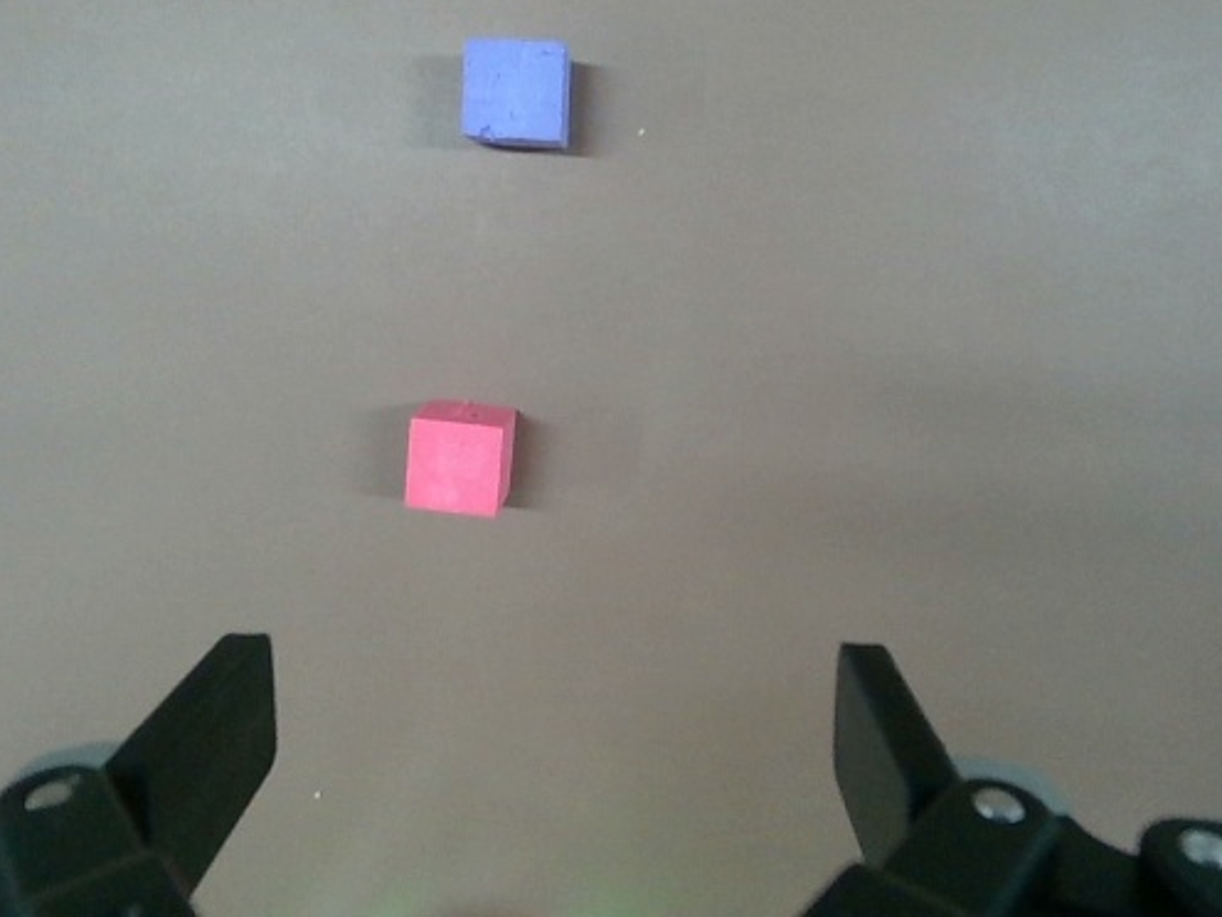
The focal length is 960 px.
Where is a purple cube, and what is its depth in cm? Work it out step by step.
Location: (518, 80)
Edges: (514, 145), (518, 39)
Size in pixels = √((518 − 514)² + (145 − 39)²) = 106 px
Actual size ≈ 6.3 cm
Distance = focal length × actual size ÷ size in pixels = 960 × 6.3 ÷ 106 = 57.1 cm
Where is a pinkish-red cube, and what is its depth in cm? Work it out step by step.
Location: (464, 442)
Edges: (409, 452), (510, 463)
Size in pixels = √((510 − 409)² + (463 − 452)²) = 102 px
Actual size ≈ 6.4 cm
Distance = focal length × actual size ÷ size in pixels = 960 × 6.4 ÷ 102 = 60.2 cm
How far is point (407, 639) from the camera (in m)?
0.680
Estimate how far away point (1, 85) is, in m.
0.641
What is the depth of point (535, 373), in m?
0.656
